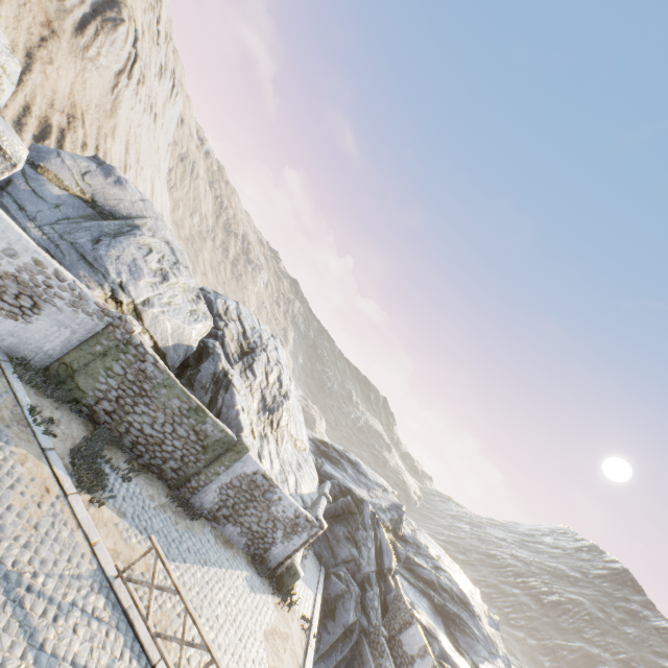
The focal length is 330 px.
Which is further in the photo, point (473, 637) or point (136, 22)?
point (136, 22)

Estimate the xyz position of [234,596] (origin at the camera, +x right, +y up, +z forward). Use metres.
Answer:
(-3.58, -9.44, 12.01)

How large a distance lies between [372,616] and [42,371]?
22.8 m

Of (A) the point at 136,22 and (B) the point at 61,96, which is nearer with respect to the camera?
(B) the point at 61,96

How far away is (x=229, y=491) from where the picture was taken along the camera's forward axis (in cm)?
1384

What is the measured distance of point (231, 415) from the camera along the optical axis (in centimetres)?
1553

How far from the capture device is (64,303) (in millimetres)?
10414

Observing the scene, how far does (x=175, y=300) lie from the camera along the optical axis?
14.9 m

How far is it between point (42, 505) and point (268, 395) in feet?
47.8

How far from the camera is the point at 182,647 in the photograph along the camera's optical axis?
7863 millimetres

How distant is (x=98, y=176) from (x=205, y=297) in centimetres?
771

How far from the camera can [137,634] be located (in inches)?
308

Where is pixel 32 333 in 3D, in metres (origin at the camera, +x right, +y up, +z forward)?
(-9.35, 0.02, 10.37)

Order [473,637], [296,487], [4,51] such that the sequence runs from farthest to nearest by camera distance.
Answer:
[473,637], [296,487], [4,51]

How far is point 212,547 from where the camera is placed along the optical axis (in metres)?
12.8

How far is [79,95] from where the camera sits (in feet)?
85.2

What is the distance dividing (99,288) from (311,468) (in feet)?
69.2

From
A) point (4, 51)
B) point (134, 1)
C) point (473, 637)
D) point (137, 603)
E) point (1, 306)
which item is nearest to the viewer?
point (137, 603)

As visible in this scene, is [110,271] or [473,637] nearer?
[110,271]

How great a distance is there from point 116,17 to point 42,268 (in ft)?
108

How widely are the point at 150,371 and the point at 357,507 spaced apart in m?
20.0

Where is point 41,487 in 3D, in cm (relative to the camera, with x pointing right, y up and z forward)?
(-725, -381, 827)

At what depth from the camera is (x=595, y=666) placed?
73000mm
